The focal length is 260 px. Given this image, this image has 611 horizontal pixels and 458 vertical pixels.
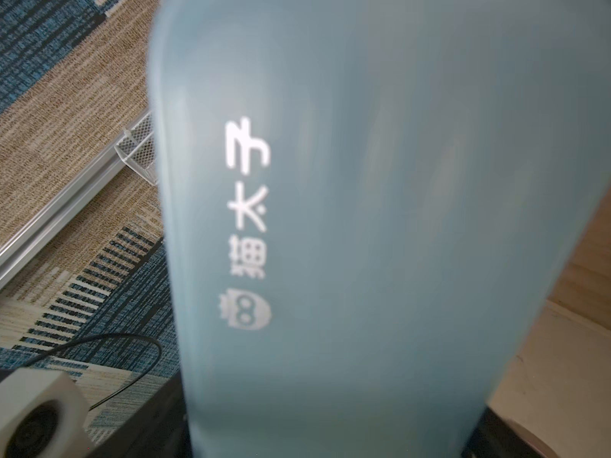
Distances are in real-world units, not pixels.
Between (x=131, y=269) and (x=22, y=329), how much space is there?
166mm

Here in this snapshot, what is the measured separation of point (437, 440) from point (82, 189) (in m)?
0.51

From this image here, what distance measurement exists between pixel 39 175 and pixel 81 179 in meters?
0.05

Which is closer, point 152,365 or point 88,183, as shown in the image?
point 88,183

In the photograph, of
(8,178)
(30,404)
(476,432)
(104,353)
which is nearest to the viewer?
(476,432)

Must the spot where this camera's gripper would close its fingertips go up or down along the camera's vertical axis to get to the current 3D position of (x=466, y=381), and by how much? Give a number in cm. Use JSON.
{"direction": "up", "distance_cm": 1.8}

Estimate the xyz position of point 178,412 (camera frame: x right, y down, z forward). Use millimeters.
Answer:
(-36, 48, 75)

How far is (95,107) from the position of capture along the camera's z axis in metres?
0.39

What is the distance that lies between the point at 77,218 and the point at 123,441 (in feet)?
1.60

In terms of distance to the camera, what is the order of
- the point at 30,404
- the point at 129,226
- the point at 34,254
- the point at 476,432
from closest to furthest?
the point at 476,432, the point at 30,404, the point at 34,254, the point at 129,226

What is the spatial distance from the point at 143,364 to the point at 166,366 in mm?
52

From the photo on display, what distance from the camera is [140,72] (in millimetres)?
402

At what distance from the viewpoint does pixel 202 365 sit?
61mm

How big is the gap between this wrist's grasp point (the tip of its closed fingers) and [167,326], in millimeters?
602

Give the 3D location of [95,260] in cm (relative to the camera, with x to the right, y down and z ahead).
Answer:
(-36.4, 5.1, 46.2)

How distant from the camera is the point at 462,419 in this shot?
0.06 m

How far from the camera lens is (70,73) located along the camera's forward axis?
362 millimetres

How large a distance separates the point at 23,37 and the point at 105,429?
0.69m

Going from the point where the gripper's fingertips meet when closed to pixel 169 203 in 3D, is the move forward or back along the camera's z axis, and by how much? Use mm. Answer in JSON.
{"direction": "back", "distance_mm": 45}

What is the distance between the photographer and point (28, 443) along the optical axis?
0.310ft

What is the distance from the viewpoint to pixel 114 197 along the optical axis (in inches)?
17.50

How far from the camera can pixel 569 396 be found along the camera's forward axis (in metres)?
0.30

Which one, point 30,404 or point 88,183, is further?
point 88,183

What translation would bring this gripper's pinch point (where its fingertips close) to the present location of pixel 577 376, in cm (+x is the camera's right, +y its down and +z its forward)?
(33.0, 11.8, 20.8)

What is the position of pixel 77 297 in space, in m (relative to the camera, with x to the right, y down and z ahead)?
(-0.398, 0.112, 0.467)

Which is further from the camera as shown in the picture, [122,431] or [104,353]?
[104,353]

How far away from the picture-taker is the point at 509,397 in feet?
1.07
